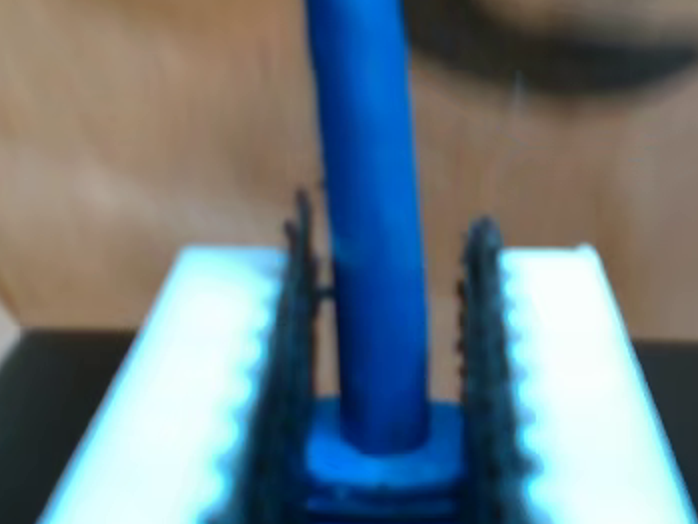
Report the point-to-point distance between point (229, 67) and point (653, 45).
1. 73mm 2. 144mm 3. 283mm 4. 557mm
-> 1
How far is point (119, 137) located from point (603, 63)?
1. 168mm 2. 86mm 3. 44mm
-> 2
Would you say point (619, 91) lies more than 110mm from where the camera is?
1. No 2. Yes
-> 2
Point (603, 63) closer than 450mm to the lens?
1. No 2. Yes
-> 2
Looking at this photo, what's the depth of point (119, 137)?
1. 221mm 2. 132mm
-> 1
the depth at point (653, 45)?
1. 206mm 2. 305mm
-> 1
